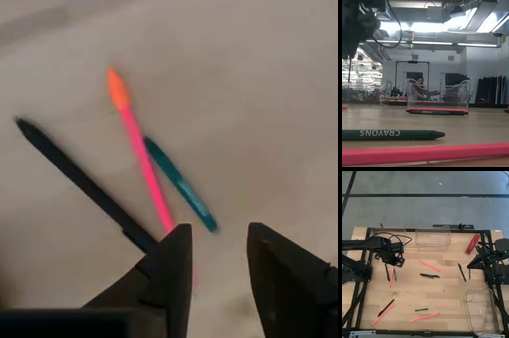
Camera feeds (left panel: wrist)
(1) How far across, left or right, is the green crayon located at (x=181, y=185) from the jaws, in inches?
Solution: 0.6 inches left
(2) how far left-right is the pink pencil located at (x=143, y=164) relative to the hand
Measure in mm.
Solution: 41 millimeters left
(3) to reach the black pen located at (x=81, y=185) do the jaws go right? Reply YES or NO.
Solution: NO
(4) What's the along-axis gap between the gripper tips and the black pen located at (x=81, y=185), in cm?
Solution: Approx. 12.5 centimeters
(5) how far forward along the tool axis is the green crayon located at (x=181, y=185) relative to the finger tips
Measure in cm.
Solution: Approx. 13.3 centimeters
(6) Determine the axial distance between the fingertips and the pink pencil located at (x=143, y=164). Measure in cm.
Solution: Approx. 13.3 centimeters
